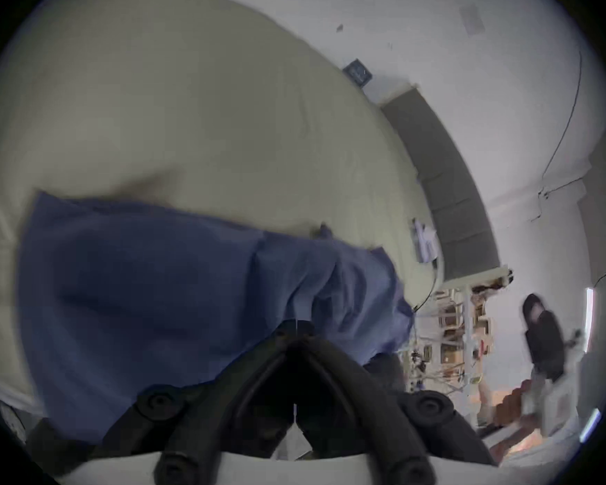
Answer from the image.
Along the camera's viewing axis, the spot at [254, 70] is 8.5 inches out.
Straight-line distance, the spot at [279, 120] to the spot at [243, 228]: 6.5 inches.
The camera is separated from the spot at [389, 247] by 14.6 inches.
